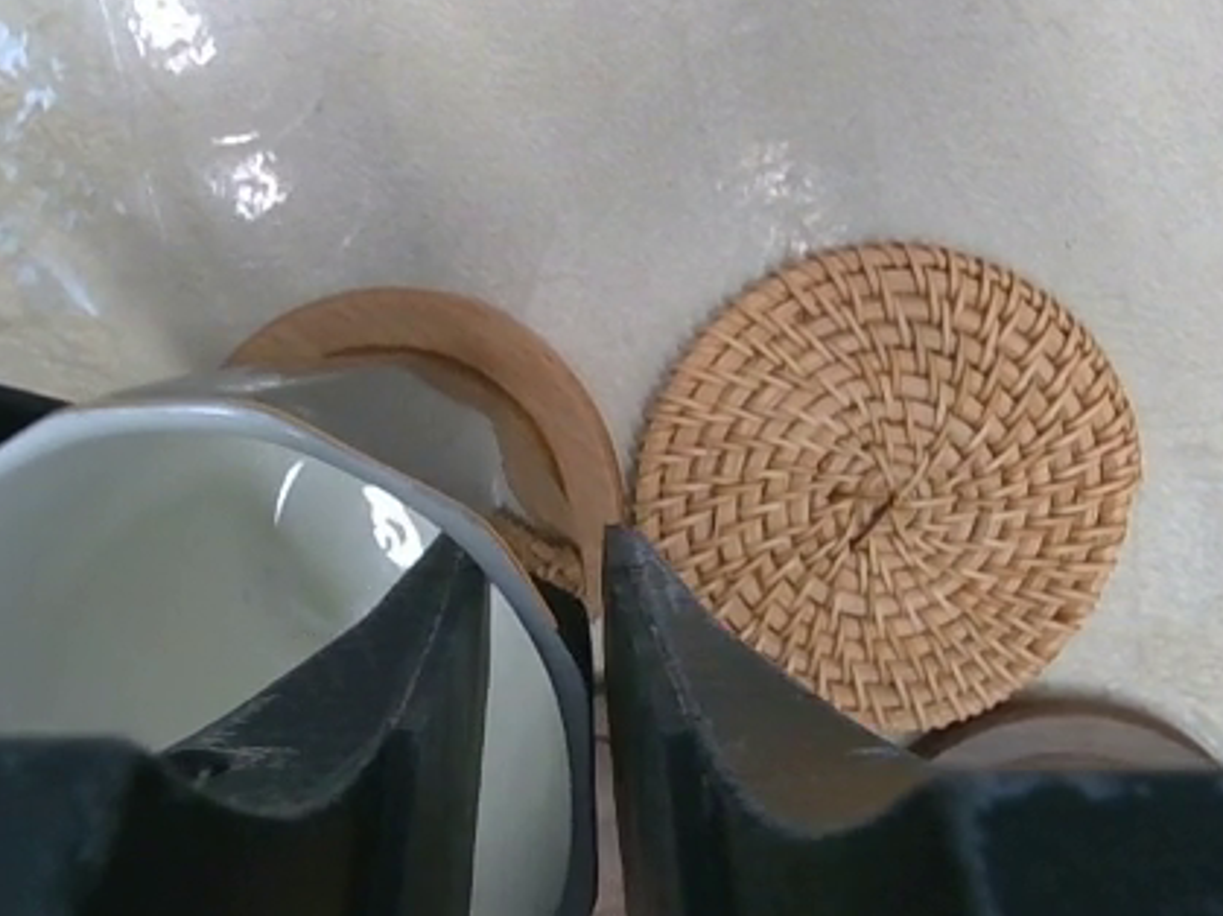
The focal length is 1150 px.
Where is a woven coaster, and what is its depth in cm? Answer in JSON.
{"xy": [891, 456], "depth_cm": 22.3}
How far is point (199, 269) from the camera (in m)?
0.23
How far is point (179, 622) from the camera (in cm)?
17.2
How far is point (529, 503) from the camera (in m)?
0.23
